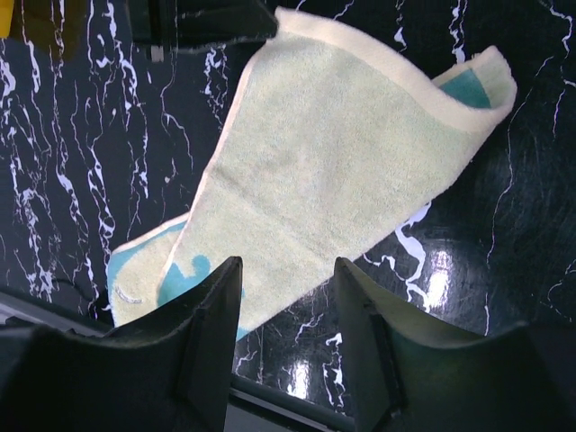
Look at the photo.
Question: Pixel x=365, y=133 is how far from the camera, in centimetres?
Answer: Approximately 24.7 cm.

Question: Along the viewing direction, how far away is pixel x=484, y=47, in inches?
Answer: About 8.5 in from the camera.

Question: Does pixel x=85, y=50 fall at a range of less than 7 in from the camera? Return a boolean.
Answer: False

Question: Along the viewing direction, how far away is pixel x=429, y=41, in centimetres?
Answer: The depth is 22.7 cm.

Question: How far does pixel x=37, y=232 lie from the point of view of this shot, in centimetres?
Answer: It's about 45.8 cm away.

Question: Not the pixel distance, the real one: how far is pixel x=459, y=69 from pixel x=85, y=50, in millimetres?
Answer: 346 mm or so.

